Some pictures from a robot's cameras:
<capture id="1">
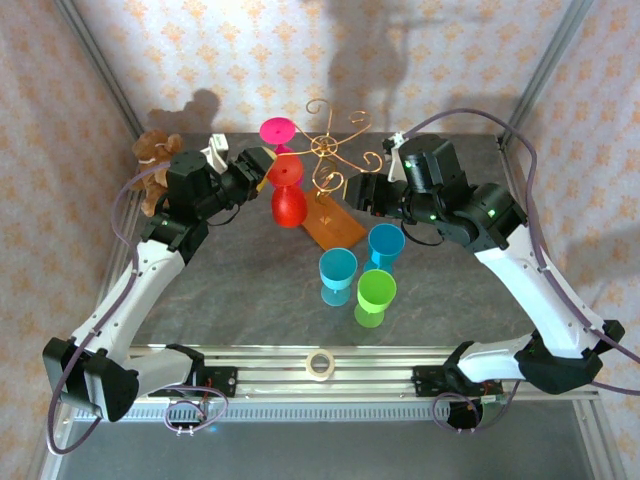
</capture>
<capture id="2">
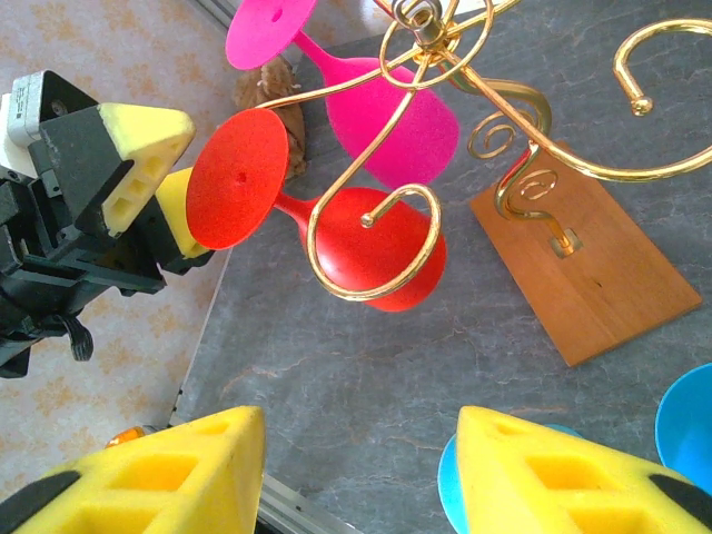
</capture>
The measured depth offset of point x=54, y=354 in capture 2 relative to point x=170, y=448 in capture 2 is 564 millimeters.
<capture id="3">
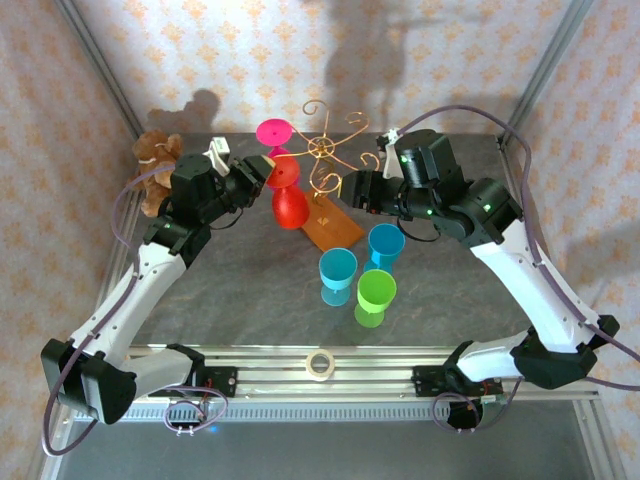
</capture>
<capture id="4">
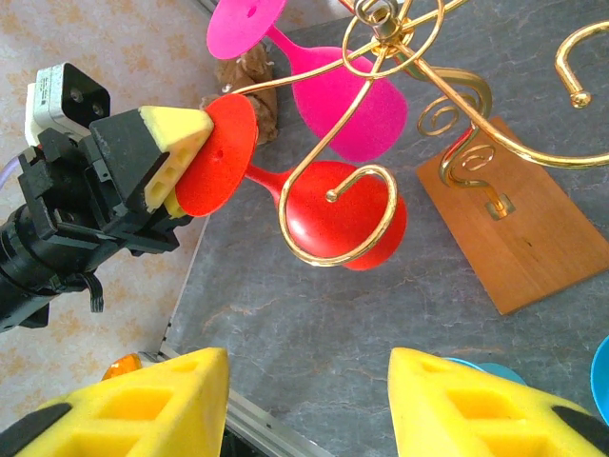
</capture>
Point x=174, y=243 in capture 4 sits 263 millimeters from the camera.
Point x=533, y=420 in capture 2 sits 417 millimeters from the camera.
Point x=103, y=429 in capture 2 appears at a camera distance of 701 millimeters.
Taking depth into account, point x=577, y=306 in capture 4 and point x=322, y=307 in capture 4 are 307 millimeters apart.
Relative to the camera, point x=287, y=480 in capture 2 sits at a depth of 553 millimeters.
